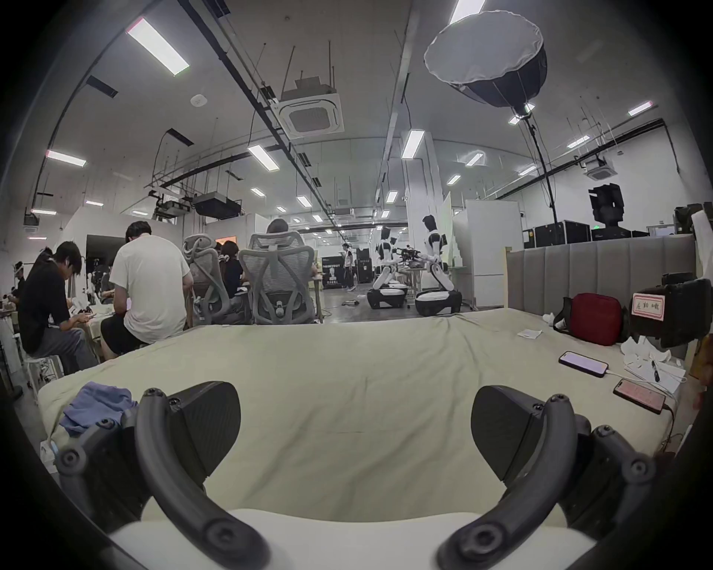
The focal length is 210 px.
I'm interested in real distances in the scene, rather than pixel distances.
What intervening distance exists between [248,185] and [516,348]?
8.353m

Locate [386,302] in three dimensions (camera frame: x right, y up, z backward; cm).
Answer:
(54.7, -31.9, -390.5)

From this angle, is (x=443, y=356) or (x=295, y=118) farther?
(x=295, y=118)

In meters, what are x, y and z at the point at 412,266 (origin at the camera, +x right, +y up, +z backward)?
(1.012, 0.358, -3.825)

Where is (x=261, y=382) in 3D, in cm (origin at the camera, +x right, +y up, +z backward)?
(-25.5, -25.7, -48.8)

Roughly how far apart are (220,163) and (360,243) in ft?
16.817

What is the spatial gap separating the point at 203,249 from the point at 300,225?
658.9 cm

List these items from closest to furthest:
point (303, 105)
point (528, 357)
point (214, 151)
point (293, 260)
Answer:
point (528, 357) → point (293, 260) → point (303, 105) → point (214, 151)

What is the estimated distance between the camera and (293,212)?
7.476m

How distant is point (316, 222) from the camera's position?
300.43 inches

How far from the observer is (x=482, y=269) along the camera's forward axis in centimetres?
290.2

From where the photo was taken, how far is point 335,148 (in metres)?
5.743

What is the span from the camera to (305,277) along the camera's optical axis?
1422 millimetres

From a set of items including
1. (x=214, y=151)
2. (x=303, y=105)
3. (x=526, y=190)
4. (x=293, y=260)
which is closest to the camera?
(x=293, y=260)

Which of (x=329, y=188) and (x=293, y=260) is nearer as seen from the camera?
(x=293, y=260)

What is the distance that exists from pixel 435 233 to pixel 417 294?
982mm

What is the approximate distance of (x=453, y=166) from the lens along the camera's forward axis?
577.4cm

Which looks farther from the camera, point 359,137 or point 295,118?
point 359,137

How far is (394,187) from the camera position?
22.006 feet

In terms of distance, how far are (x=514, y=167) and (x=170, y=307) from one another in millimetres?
9053

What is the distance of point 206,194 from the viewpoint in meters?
5.015

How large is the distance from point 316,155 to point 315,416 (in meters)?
7.280

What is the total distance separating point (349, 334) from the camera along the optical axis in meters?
0.905
